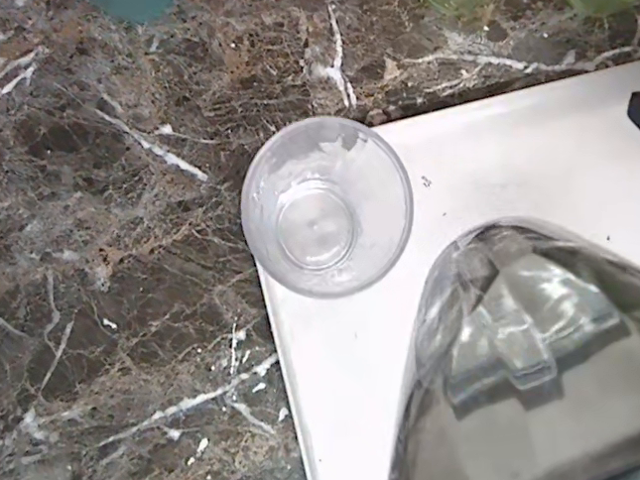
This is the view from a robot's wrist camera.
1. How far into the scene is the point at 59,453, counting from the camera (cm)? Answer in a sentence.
Relative to the camera, the point at 59,453 sits at a depth of 44.8 cm.
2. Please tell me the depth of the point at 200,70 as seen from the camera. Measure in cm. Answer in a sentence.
The photo places the point at 200,70 at a depth of 46.8 cm.
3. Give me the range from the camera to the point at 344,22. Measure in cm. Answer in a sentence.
Along the camera's viewing axis, the point at 344,22 is 47.6 cm out.
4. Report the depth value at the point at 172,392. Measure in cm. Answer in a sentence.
The distance from the camera to the point at 172,392 is 45.4 cm.
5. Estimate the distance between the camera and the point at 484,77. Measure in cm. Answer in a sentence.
In this image, the depth of the point at 484,77 is roughly 48.1 cm.
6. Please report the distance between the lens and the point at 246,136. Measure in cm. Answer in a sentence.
The camera is separated from the point at 246,136 by 46.8 cm.
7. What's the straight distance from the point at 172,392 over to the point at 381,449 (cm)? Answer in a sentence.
The point at 172,392 and the point at 381,449 are 14.4 cm apart.
